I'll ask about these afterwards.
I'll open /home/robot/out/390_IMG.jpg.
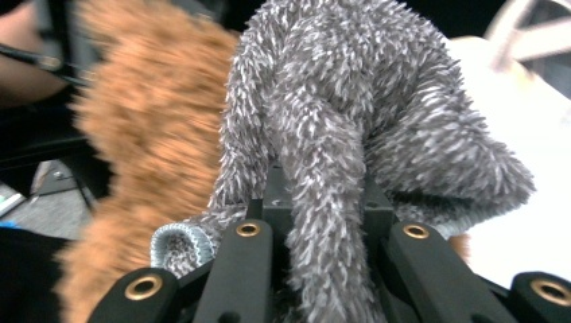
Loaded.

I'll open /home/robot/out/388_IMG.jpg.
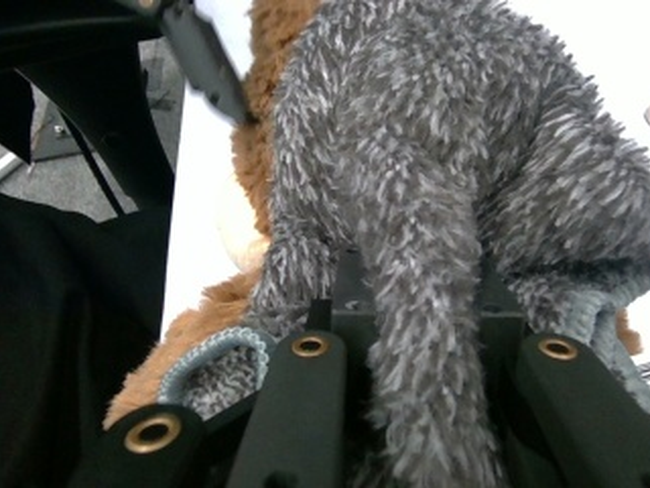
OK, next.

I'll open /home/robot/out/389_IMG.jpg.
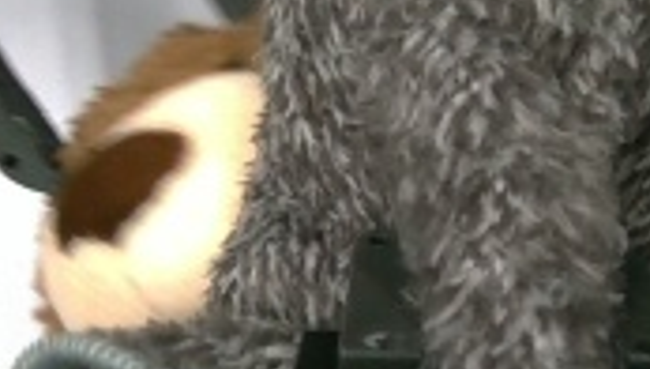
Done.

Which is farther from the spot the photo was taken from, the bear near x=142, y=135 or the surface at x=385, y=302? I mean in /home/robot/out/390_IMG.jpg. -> Given the bear near x=142, y=135 and the surface at x=385, y=302, the farther one from the lens is the bear near x=142, y=135.
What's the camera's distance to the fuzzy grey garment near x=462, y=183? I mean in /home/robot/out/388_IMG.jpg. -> The fuzzy grey garment near x=462, y=183 appears at a camera distance of 83 millimetres.
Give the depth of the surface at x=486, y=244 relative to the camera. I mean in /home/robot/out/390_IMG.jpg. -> The z-distance from the camera to the surface at x=486, y=244 is 271 millimetres.
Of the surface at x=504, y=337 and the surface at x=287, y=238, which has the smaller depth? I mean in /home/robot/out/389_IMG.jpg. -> Between the surface at x=287, y=238 and the surface at x=504, y=337, the nearer to the camera turns out to be the surface at x=504, y=337.
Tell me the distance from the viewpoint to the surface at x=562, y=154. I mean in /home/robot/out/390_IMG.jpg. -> The picture puts the surface at x=562, y=154 at a depth of 331 millimetres.
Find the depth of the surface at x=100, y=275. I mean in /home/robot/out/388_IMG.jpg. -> Along the camera's viewing axis, the surface at x=100, y=275 is 336 millimetres out.
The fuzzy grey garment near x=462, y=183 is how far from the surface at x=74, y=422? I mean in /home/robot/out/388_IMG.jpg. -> From the surface at x=74, y=422 to the fuzzy grey garment near x=462, y=183 it is 283 millimetres.
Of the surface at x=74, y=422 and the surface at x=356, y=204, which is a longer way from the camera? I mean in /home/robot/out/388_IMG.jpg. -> Of the surface at x=74, y=422 and the surface at x=356, y=204, the more remote from the camera is the surface at x=74, y=422.
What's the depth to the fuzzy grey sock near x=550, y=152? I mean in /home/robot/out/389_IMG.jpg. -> Relative to the camera, the fuzzy grey sock near x=550, y=152 sits at a depth of 80 millimetres.
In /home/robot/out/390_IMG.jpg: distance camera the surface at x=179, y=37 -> The surface at x=179, y=37 lies at roughly 157 millimetres from the camera.
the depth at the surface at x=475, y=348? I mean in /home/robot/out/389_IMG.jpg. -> The distance between the lens and the surface at x=475, y=348 is 72 millimetres.
